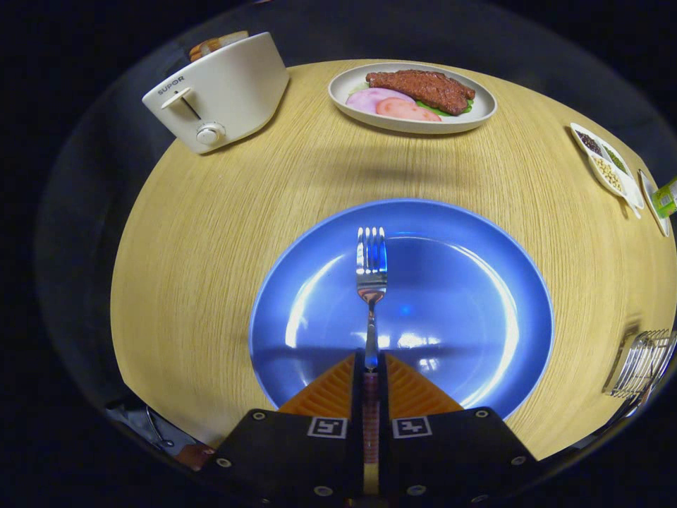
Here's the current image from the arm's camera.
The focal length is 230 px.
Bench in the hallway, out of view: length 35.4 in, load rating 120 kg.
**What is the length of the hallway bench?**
The hallway bench is 35.4 in long.

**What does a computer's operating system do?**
It manages the computer's hardware and lets other programs run on it.

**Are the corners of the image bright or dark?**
The corners of the image are dark.

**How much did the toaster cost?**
The photo can't show what the toaster cost, so I can't tell.

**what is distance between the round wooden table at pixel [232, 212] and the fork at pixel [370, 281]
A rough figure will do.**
roughly 155 mm

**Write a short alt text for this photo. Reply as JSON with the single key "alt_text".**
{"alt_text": "A gripper holds a fork over a blue plate on a wooden table, with a white toaster and a dish of food behind it."}

